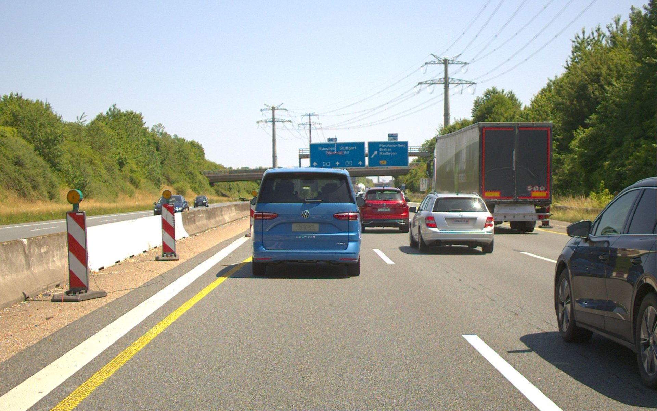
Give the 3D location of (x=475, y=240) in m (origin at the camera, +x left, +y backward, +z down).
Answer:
(-3.45, -27.07, 0.90)

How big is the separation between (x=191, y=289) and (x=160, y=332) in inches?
206

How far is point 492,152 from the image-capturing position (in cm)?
4021

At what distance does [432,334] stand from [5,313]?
5401 mm

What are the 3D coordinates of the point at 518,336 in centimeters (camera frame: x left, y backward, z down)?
(-198, -1209, 138)

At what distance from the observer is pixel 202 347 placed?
36.8 ft

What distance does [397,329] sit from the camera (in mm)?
12556

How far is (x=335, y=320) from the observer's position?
44.2 feet

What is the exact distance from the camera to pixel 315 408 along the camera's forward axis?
8.16 m

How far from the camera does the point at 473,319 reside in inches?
540

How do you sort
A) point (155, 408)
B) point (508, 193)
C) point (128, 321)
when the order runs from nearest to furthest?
point (155, 408) < point (128, 321) < point (508, 193)

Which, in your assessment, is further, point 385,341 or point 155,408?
point 385,341

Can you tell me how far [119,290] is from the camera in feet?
55.2

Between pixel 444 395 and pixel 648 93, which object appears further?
pixel 648 93

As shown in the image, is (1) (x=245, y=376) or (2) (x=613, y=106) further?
(2) (x=613, y=106)

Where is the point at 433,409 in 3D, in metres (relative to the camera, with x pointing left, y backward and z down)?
(-0.74, -8.13, 1.43)

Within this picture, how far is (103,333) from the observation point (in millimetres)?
12203

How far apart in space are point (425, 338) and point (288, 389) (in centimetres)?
328

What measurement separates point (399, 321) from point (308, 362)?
3.34m

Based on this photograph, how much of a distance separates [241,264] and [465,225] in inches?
243

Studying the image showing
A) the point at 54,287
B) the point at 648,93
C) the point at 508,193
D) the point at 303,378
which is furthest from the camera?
the point at 648,93

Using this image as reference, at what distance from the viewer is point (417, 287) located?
1796cm

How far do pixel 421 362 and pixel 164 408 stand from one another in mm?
2977
